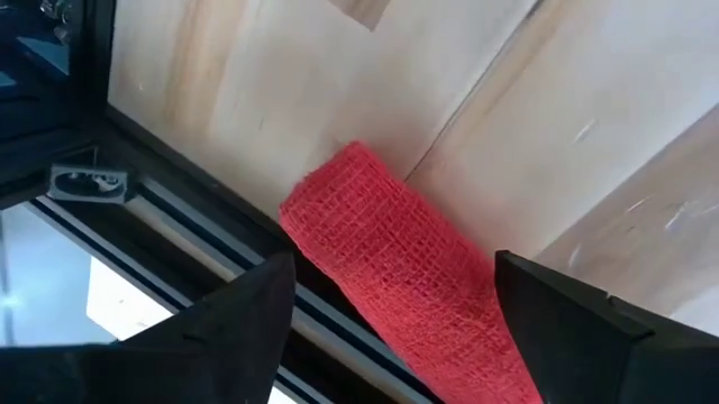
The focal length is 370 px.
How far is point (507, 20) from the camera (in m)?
0.098
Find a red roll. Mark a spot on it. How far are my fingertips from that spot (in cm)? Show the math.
Where the fingertips would meet: at (399, 267), depth: about 10.9 cm
Red roll: at (392, 269), depth: about 10.6 cm
Forward = object depth - fingertip depth = 10.6 - 10.9 = -0.3 cm
Right of the fingertips: about -0.2 cm
Down from the fingertips: about 0.0 cm
Total distance = sqrt(forward^2 + right^2 + down^2) = sqrt((-0.3)^2 + (-0.2)^2 + 0.0^2) = 0.4 cm
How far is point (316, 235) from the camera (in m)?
0.106
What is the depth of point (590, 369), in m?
0.068
